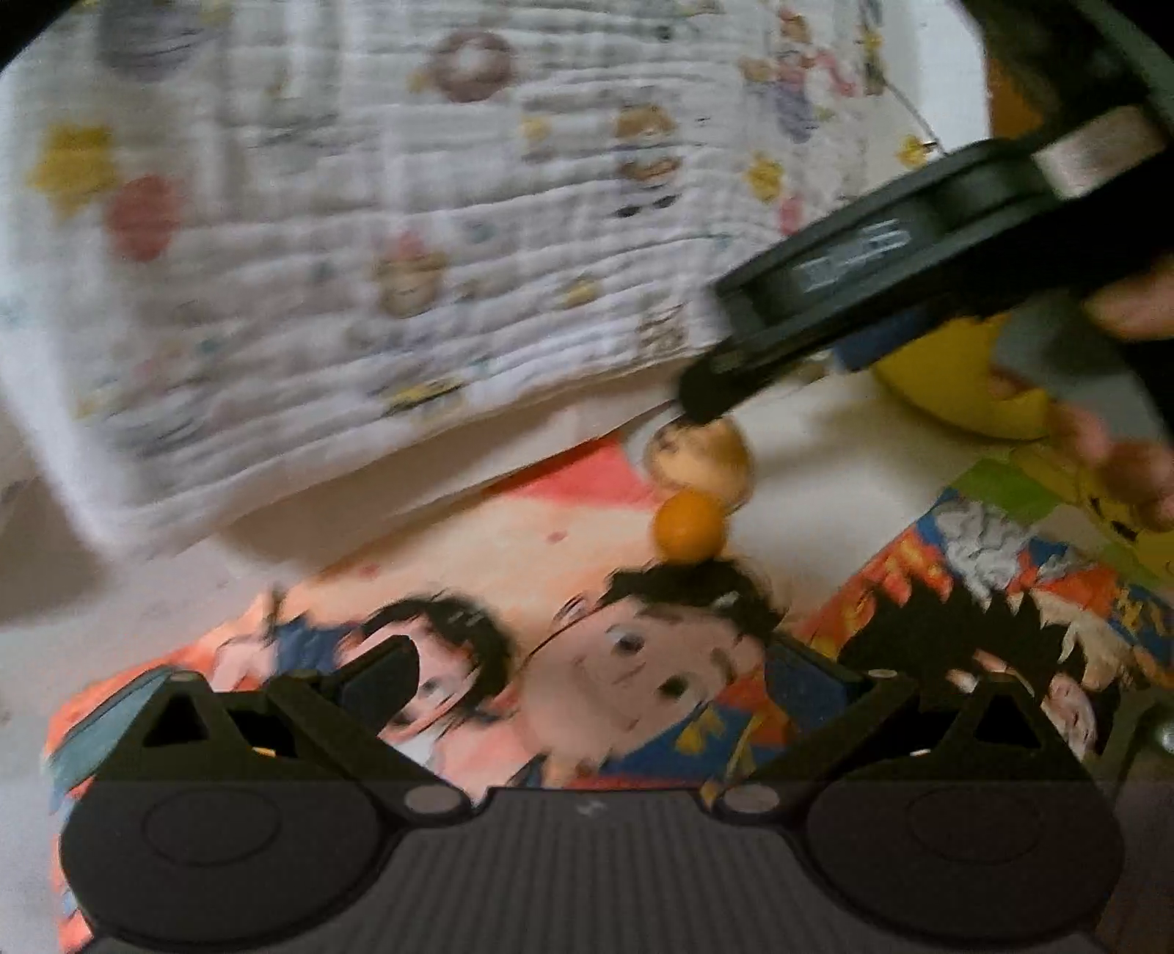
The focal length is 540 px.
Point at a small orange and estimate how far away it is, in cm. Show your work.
Position in the image: (690, 521)
Endpoints: (651, 526), (726, 526)
Size in the image = 726 - 651 = 75 px
Real size ≈ 3.4 cm
Distance = focal length * real size / size in the image = 540 * 3.4 / 75 = 24.5 cm
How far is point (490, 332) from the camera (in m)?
0.21
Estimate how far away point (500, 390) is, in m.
0.22
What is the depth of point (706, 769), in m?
0.17
